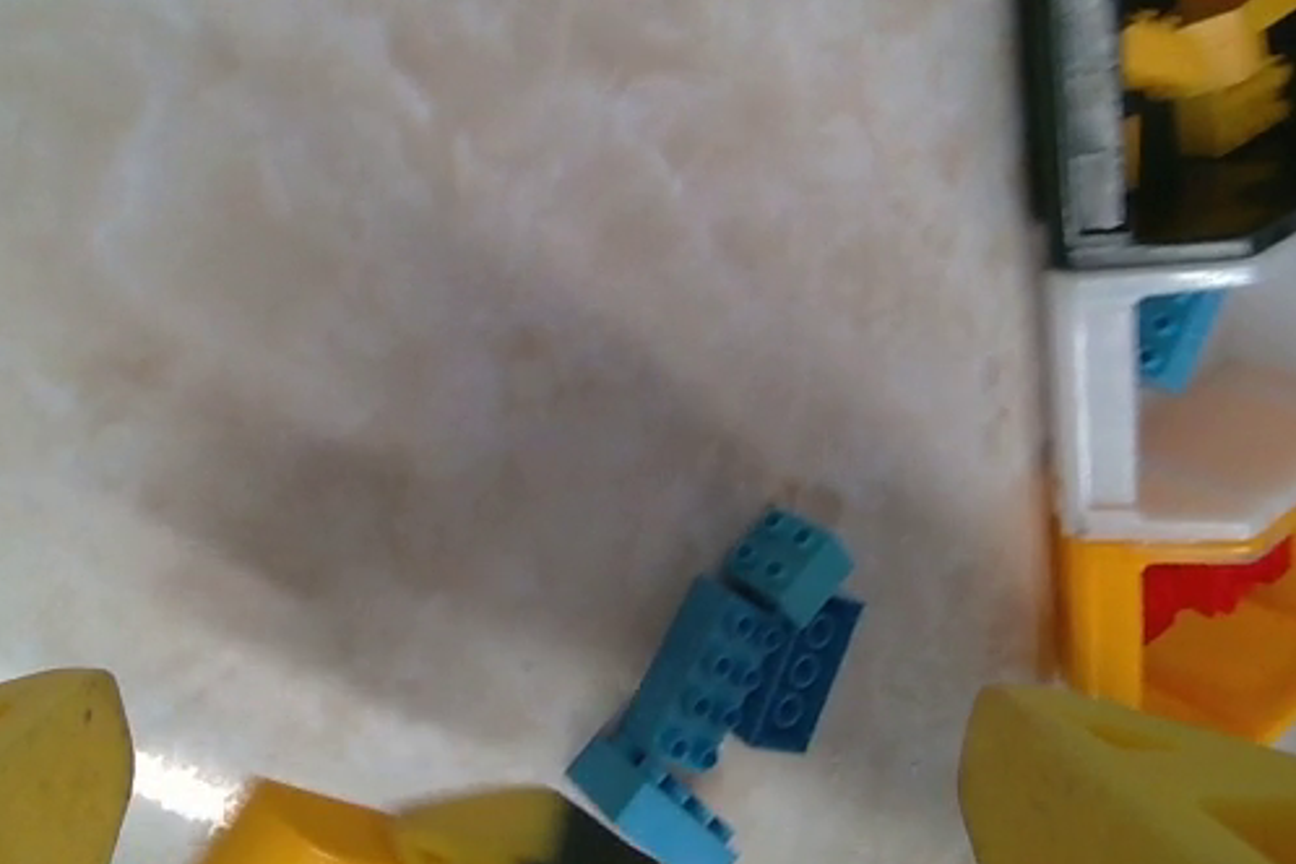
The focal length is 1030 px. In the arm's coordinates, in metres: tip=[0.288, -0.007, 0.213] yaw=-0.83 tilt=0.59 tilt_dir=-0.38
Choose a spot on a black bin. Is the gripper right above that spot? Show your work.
Black bin: pixel (1065, 87)
Spot straight below the gripper: (143, 344)
Gap right in the picture ≈ 0.317 m
Gap up in the picture ≈ 0.072 m
Picture right, in the arm's axes = (cos(yaw), sin(yaw)) = (cos(-0.83), sin(-0.83)) = (0.675, -0.738)
Picture up, in the arm's axes = (-sin(yaw), cos(yaw)) = (0.738, 0.675)
Move = gap right × picture right + gap up × picture up = 0.317 × (0.675, -0.738) + 0.072 × (0.738, 0.675) = (0.267, -0.185) m
New position = tip + move = (0.288, -0.007) + (0.267, -0.185) = (0.555, -0.192) m
Distance to move = √(0.267² + (-0.185)²) = 0.325 m
Lined up (within 0.02 m)? 0.325 ≥ 0.02, so no
